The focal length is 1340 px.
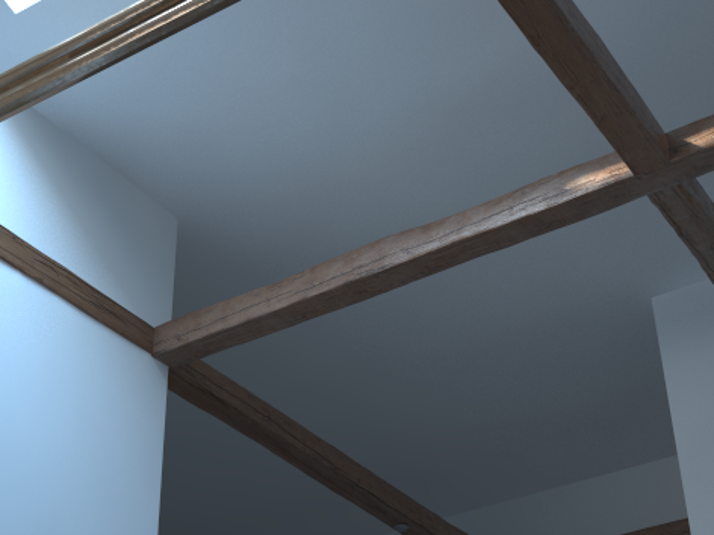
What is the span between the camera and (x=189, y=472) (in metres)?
7.98

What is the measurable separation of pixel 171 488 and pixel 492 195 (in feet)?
11.1

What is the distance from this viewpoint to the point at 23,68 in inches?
143

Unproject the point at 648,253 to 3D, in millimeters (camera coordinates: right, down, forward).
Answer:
(1338, -65, 6168)

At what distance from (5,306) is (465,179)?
2011mm

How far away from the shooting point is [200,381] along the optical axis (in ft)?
18.4

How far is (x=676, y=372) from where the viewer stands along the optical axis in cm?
621

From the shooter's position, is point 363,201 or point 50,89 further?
point 363,201

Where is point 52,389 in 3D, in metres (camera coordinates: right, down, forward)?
(-1.09, 0.44, 4.80)

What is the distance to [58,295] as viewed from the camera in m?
5.00

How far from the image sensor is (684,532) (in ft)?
23.5

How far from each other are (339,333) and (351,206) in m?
1.06

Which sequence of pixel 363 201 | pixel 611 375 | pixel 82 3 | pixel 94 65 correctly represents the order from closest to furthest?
pixel 94 65, pixel 82 3, pixel 363 201, pixel 611 375

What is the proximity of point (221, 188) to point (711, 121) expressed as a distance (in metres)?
2.17

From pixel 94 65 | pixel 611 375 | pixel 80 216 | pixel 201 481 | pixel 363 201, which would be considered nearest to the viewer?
pixel 94 65

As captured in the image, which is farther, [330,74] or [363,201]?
[363,201]

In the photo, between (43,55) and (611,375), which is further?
(611,375)

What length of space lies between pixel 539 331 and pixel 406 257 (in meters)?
2.04

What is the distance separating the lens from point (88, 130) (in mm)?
5367

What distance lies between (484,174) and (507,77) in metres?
0.60

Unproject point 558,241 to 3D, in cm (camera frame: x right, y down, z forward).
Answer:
(91, -12, 607)

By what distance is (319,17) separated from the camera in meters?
4.87

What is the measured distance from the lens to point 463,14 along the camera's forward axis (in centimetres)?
488
